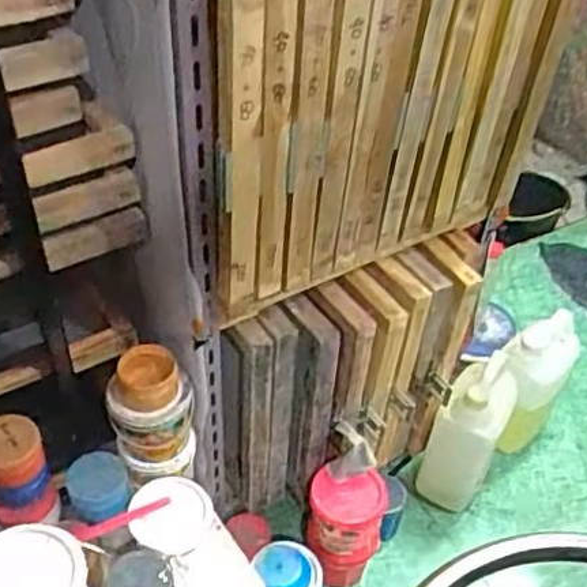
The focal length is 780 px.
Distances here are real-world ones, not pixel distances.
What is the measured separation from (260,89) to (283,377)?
0.52 m

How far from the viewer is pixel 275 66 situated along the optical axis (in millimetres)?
859

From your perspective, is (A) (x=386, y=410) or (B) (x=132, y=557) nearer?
(B) (x=132, y=557)

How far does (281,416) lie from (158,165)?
0.46 m

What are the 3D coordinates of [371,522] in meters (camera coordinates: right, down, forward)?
(0.136, 0.400, 1.340)

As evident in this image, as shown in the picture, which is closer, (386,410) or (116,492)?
(116,492)

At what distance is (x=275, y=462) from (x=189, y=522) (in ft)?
0.87

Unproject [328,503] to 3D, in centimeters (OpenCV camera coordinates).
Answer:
(6.1, 36.0, 131.7)

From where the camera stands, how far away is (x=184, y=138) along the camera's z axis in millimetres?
949

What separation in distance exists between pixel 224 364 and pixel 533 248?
1.34 metres

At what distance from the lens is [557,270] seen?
2.18 meters

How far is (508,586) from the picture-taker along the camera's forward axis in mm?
1503

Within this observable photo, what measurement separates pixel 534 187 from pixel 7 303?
5.522 feet

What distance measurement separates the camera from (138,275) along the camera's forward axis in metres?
1.17

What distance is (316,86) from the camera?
0.89 m

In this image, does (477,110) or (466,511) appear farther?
(466,511)

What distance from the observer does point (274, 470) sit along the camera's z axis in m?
1.42

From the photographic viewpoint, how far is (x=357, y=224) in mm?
1108

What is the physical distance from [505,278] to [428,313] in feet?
3.00

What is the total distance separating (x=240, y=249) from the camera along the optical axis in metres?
1.01

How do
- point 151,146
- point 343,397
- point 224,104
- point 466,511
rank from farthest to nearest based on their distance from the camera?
point 466,511, point 343,397, point 151,146, point 224,104

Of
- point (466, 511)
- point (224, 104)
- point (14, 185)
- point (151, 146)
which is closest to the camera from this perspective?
point (224, 104)

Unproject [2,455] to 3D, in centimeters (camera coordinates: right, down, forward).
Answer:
(-41.9, 23.3, 109.8)
